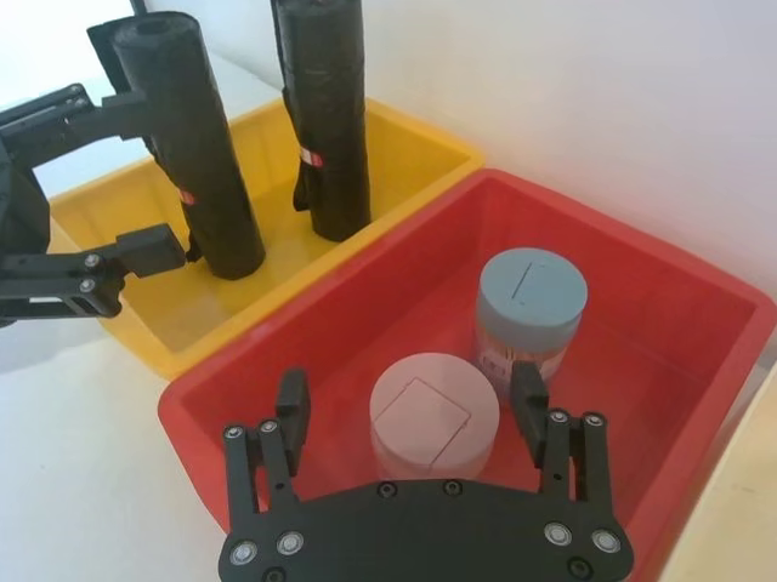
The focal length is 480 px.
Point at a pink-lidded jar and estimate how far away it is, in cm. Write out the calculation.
Pixel: (432, 411)
Endpoints: (370, 415), (499, 415)
Size in pixels = 499 - 370 = 129 px
Physical size: about 4.7 cm
Depth = focal length * physical size / size in pixels = 480 * 4.7 / 129 = 17.5 cm
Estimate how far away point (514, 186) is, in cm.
28.9
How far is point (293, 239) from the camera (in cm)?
36.2
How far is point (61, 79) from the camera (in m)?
0.612
